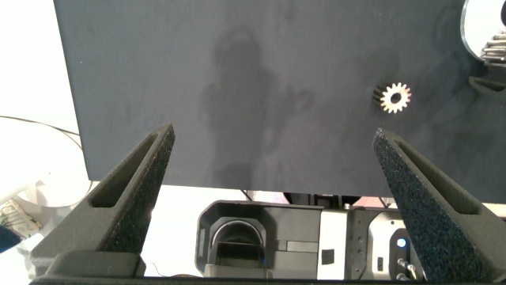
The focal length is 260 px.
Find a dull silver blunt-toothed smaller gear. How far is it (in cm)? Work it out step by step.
Location: (392, 95)
Edges: (390, 84), (395, 113)
Span in the image = √((395 - 390)² + (113 - 84)²) = 29 px
True span ≈ 4.0 cm
Depth = focal length × true span / span in the image = 260 × 4.0 / 29 = 35.9 cm
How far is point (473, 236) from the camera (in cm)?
7.0
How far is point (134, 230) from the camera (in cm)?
8.2
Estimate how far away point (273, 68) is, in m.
0.35
